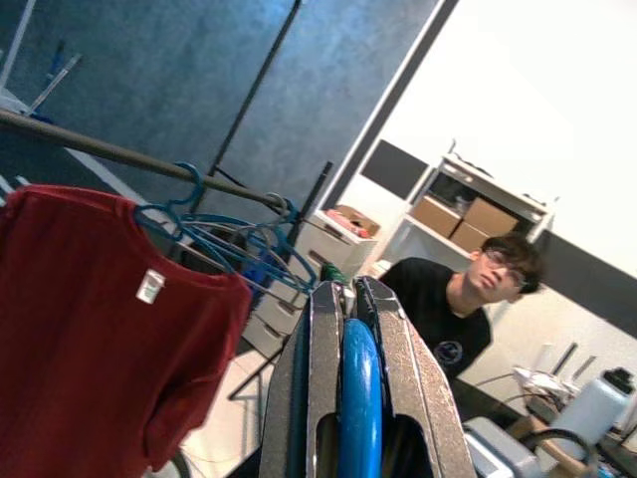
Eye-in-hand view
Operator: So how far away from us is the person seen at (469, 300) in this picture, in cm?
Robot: 125 cm
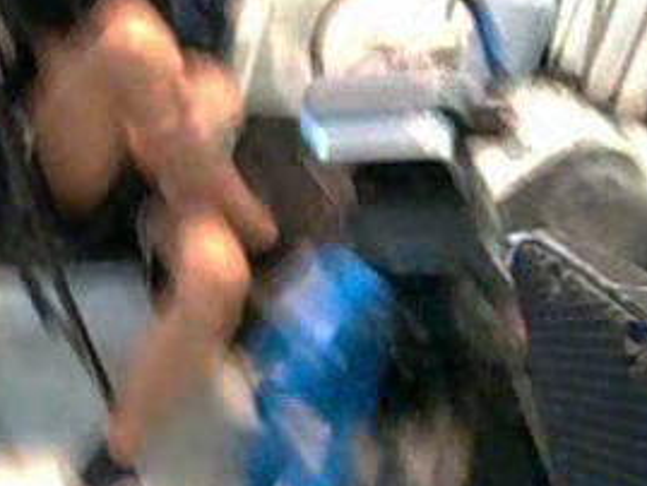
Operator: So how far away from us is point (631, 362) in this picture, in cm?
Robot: 9 cm
